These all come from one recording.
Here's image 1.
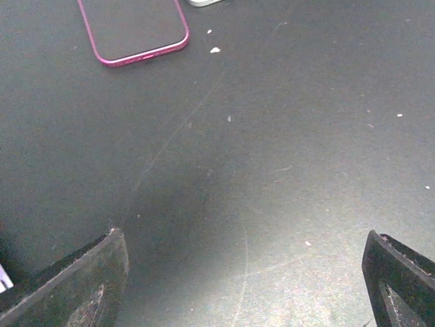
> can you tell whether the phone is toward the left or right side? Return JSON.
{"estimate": "left"}
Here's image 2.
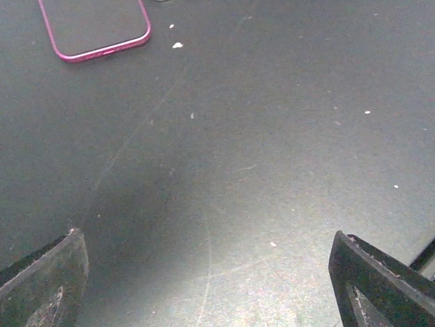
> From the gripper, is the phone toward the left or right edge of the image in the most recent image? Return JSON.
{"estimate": "left"}
